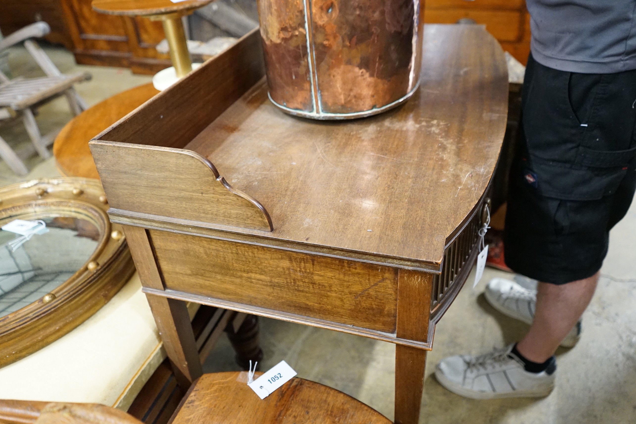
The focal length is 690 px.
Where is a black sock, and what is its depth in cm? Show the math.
Pixel: (535, 365)
Opposite edges: (509, 353), (556, 369)
Size in the image = √((556 - 509)² + (369 - 353)²) = 50 px
Real size ≈ 10.4 cm
Depth = focal length · real size / size in the image = 690 · 10.4 / 50 = 143.5 cm
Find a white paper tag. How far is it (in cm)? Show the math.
Pixel: (272, 379)
Opposite edges: (254, 391), (291, 367)
Size in the image = √((291 - 254)² + (391 - 367)²) = 44 px
Real size ≈ 7.3 cm
Depth = focal length · real size / size in the image = 690 · 7.3 / 44 = 114.5 cm
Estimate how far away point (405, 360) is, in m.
1.021
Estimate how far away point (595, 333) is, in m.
1.642
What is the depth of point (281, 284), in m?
1.004
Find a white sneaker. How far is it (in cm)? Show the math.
Pixel: (492, 376)
Opposite edges: (435, 371), (553, 383)
Size in the image = √((553 - 435)² + (383 - 371)²) = 119 px
Real size ≈ 25.7 cm
Depth = focal length · real size / size in the image = 690 · 25.7 / 119 = 149.0 cm
